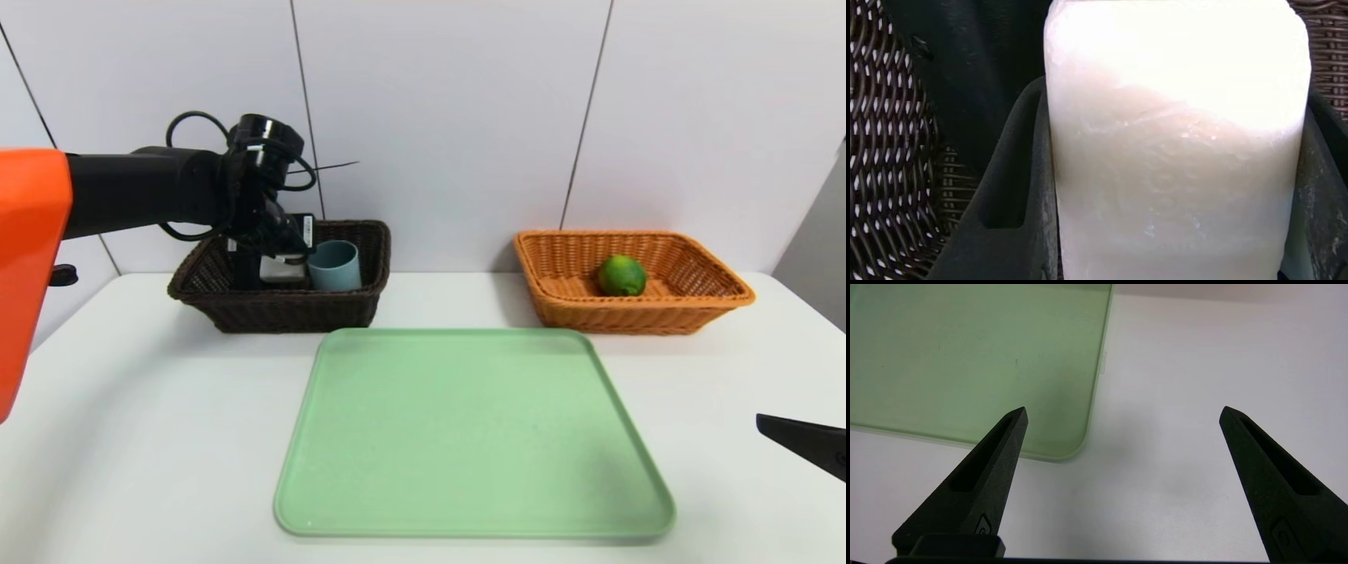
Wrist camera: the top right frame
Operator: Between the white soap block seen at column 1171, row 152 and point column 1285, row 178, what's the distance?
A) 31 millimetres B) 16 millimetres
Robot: A) 31 millimetres
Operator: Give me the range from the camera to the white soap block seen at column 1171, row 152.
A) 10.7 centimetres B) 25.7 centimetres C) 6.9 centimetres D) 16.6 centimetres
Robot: A) 10.7 centimetres
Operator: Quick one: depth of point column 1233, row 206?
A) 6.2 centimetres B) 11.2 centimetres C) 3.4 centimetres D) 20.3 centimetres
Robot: B) 11.2 centimetres
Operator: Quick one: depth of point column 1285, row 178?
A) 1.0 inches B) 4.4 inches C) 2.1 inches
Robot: B) 4.4 inches
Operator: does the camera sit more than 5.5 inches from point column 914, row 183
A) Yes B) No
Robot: A) Yes
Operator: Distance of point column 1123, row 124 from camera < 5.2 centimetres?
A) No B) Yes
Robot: A) No
